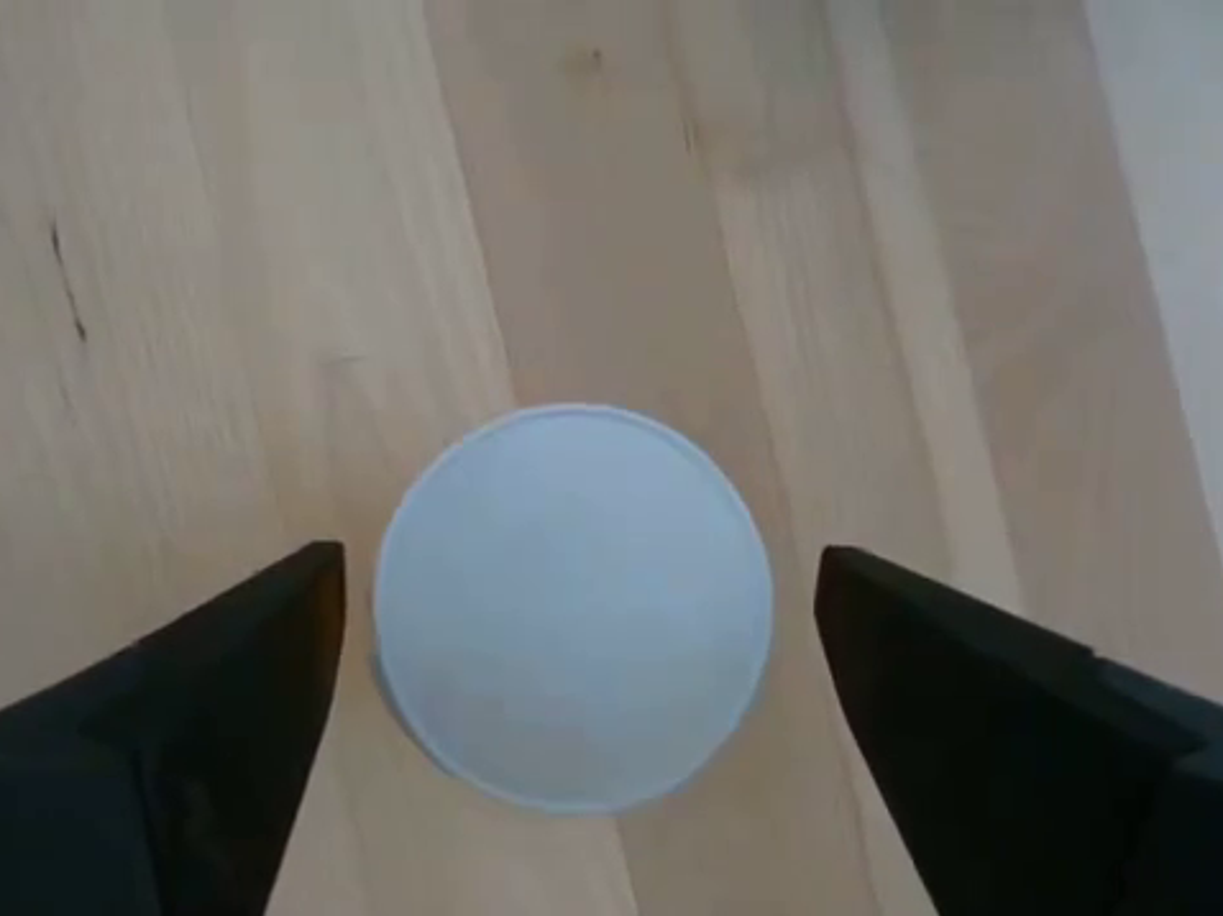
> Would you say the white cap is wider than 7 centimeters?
No.
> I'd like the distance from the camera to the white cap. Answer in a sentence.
I'd estimate 8.6 centimeters.
